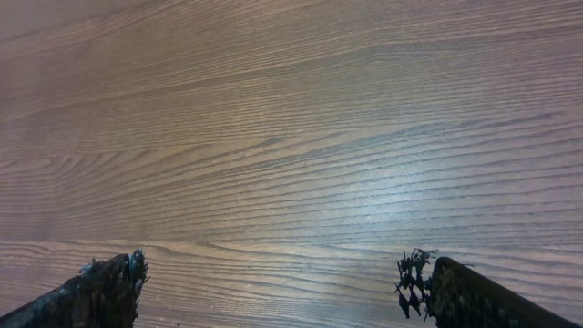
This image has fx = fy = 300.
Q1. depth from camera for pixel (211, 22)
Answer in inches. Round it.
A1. 17 in.

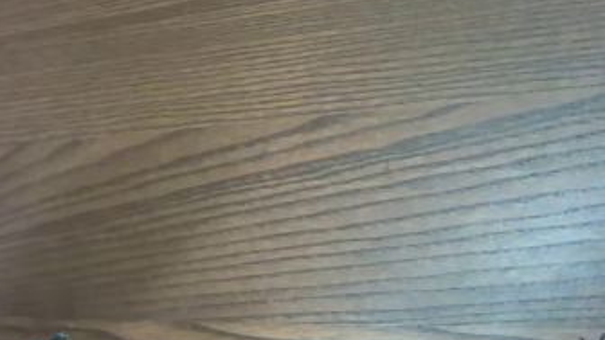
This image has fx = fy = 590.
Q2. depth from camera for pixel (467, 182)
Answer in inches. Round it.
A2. 12 in.

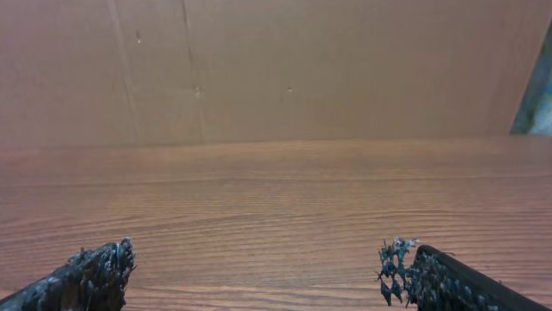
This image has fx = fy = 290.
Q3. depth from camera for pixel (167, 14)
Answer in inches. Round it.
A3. 21 in.

